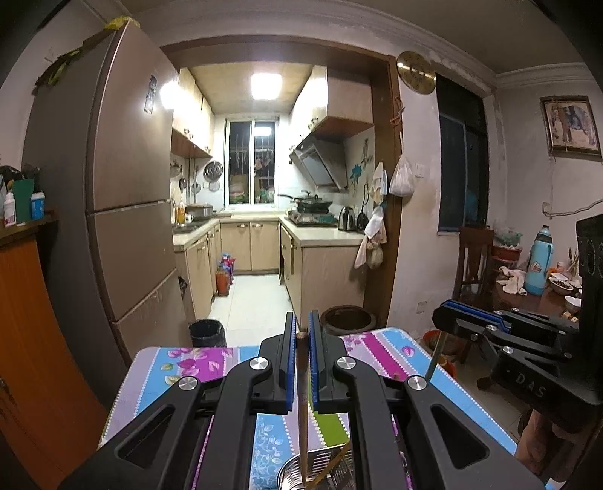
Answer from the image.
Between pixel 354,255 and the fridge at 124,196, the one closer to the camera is the fridge at 124,196.
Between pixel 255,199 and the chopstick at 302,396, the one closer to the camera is the chopstick at 302,396.
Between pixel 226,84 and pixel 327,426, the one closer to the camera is pixel 327,426.
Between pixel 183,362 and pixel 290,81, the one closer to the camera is pixel 183,362.
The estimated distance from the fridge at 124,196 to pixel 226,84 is two hundred eight centimetres.
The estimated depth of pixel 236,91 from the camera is two hundred ten centimetres.
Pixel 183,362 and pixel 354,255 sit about one hundred thirty-eight centimetres from each other.
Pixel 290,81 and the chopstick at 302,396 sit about two hundred sixty-three centimetres from each other.
